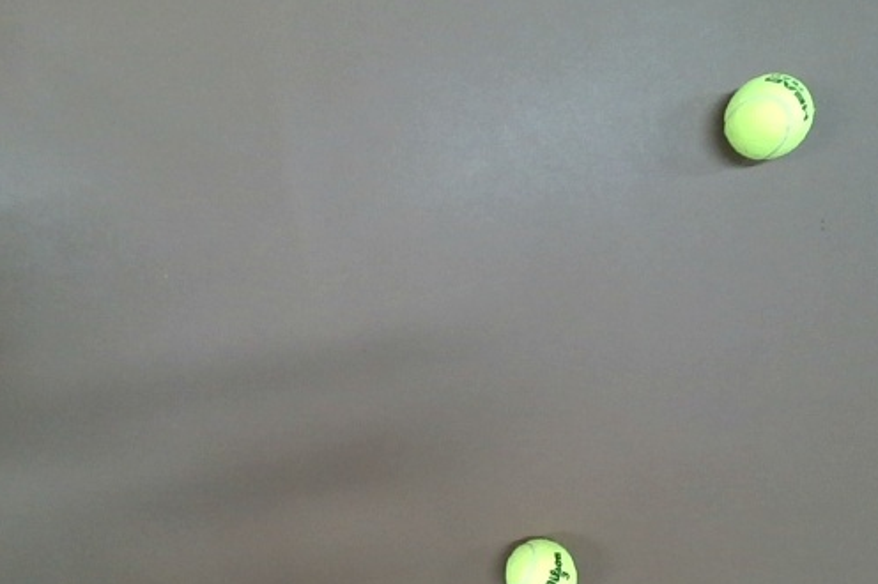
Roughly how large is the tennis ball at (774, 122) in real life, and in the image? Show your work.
Actual span ≈ 6.6 cm
Opposite edges: (740, 88), (797, 145)
Span in the image = √((797 - 740)² + (145 - 88)²) = 81 px
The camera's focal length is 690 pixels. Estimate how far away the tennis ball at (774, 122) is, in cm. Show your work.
Depth = focal length · actual span / span in the image = 690 · 6.6 / 81 = 56.2 cm
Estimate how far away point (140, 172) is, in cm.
62.4
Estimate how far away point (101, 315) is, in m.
0.656
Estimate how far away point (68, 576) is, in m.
0.720
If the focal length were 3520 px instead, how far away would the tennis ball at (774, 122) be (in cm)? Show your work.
Depth = focal length · actual span / span in the image = 3520 · 6.6 / 81 = 286.8 cm
